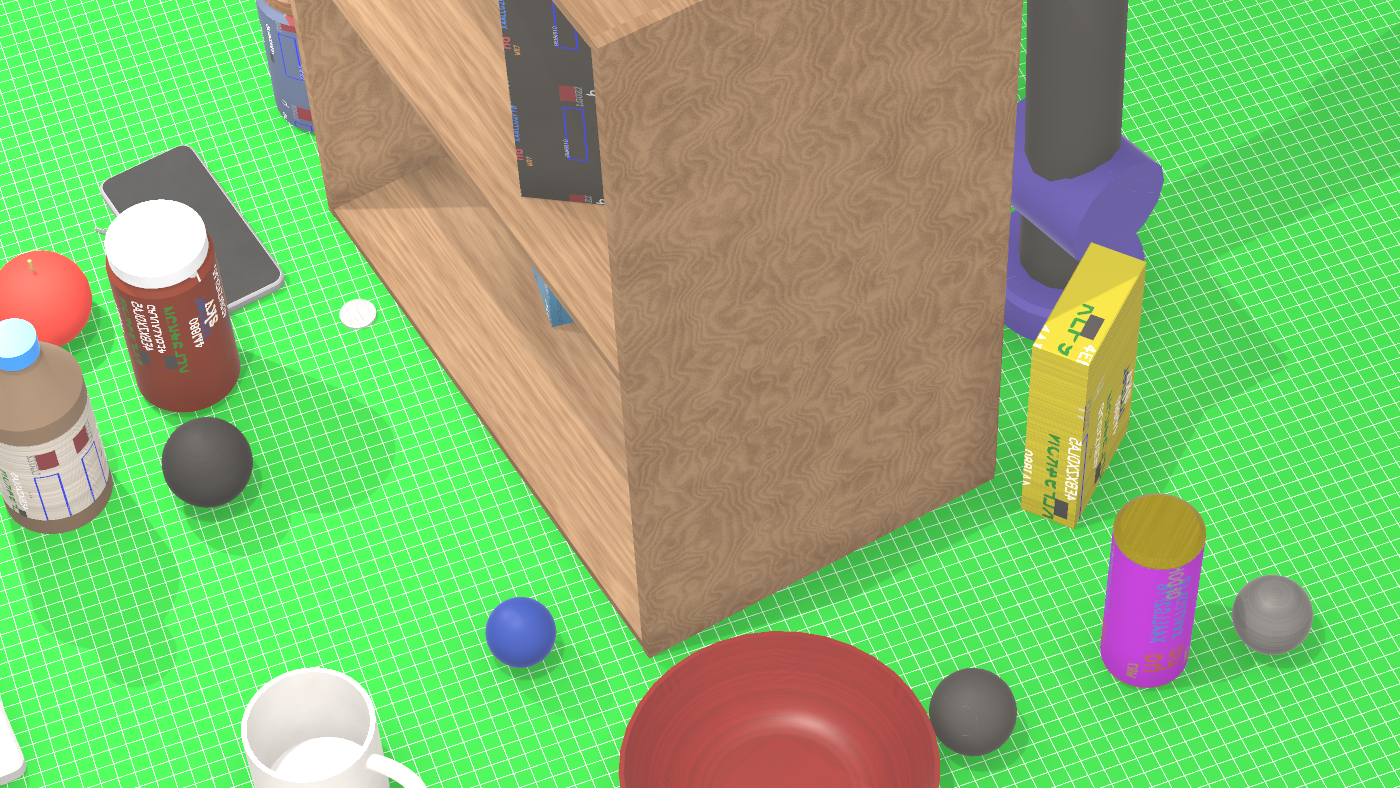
* **the coin near 357,314 / the ball near 1272,614 distance:** 0.63 meters.
* **which farther the spot at 1376,87 or the ball near 1272,614:** The spot at 1376,87.
* **lens-to-coin near 357,314 distance:** 2.24 meters.
* **the spot at 427,326 distance from viewpoint:** 2.23 meters.
* **spatial distance the spot at 427,326 to the spot at 908,455:** 0.35 meters.
